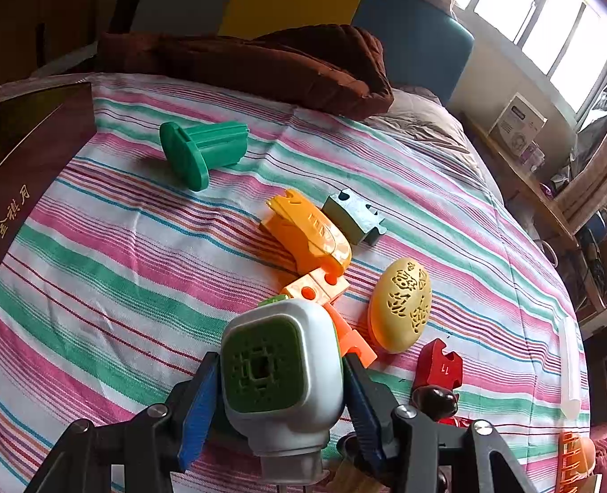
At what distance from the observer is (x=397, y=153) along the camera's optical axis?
334 millimetres

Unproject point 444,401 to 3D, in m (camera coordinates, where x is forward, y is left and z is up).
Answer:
(0.095, -0.065, -0.065)

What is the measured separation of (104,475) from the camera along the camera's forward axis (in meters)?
0.042

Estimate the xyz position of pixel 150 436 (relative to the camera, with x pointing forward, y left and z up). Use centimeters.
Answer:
(5.4, 4.3, -5.2)

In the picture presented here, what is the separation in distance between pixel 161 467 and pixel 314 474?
59 mm

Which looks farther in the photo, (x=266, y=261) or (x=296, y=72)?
(x=296, y=72)

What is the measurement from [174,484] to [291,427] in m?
0.065

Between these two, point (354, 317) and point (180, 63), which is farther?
point (180, 63)

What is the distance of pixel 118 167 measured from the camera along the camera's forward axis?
17.4cm

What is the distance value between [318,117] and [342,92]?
0.047 metres

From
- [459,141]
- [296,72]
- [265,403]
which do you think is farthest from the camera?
[459,141]

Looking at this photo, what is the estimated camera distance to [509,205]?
0.747 meters

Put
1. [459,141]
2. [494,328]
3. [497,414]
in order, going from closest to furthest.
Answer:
[497,414] → [494,328] → [459,141]

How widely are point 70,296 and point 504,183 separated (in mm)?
922

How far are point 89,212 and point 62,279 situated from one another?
53 mm

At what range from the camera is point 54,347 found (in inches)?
3.46

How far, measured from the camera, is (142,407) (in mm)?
93

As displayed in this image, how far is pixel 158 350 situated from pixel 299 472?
0.087 meters

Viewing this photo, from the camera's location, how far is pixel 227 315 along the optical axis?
0.453ft

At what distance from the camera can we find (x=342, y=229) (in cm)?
21.0

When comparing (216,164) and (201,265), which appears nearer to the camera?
(201,265)

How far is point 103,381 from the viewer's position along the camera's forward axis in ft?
0.300

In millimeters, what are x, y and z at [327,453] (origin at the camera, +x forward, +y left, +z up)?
(108, -14, -102)
